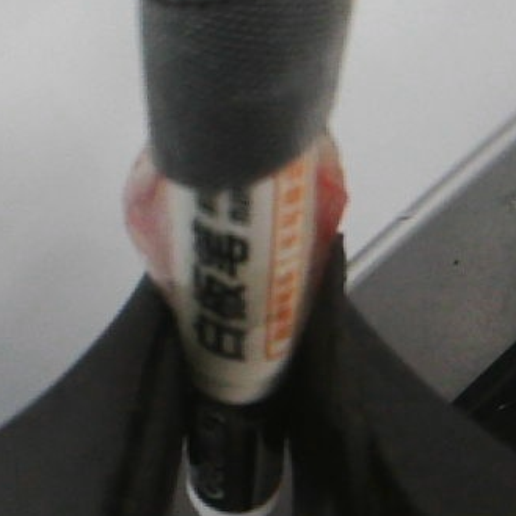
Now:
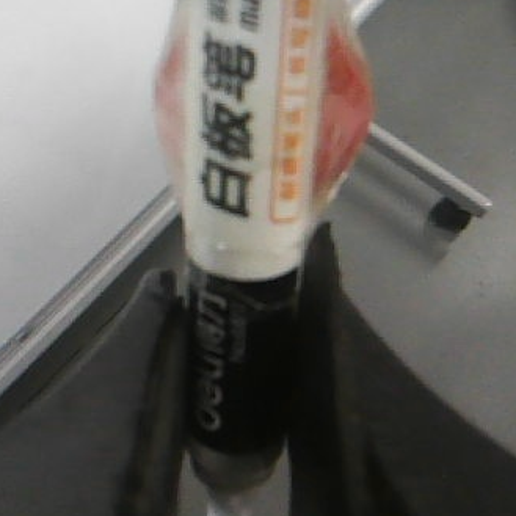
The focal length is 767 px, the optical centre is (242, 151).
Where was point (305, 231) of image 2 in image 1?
moved
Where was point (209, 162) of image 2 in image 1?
moved
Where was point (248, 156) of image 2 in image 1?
moved
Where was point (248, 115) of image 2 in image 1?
moved
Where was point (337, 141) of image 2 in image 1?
moved
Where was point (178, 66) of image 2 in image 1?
moved
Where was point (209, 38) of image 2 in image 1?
moved
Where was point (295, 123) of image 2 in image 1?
moved
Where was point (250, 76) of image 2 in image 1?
moved
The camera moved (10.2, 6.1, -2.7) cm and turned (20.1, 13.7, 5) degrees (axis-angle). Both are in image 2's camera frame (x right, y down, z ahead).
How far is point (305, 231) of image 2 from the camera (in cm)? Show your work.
In image 1: it moved, so can't triangulate
Depth ≈ 9.7 cm
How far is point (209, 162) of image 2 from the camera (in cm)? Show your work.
In image 1: it moved, so can't triangulate
Depth ≈ 8.8 cm
